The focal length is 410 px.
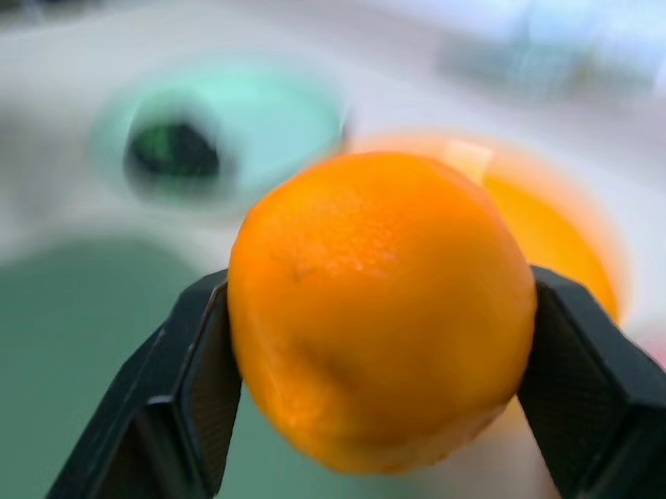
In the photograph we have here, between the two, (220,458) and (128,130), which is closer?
(220,458)

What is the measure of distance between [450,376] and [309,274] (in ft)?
0.090

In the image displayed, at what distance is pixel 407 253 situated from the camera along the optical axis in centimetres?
6.5

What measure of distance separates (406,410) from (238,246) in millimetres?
41

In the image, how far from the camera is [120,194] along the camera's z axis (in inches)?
11.89

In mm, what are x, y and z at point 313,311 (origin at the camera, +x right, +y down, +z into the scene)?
(-2, 10, 66)

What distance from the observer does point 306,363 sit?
0.067 meters

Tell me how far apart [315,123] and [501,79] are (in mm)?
232

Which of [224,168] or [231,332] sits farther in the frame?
[224,168]

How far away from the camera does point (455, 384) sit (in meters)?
0.065

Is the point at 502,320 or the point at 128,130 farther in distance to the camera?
the point at 128,130

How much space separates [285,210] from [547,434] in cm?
6.2

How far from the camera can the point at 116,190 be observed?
0.306 metres

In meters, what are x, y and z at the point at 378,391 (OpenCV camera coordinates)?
(0.008, 0.022, 0.065)

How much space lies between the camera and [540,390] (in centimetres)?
7.6

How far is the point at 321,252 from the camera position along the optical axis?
0.068 m

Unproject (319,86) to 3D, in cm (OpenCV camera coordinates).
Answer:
(-0.7, -15.9, 40.0)

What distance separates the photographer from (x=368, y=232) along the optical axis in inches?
2.64

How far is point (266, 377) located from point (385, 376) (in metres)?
0.020

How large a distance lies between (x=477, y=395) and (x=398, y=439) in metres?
0.015

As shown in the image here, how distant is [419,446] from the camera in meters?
0.066
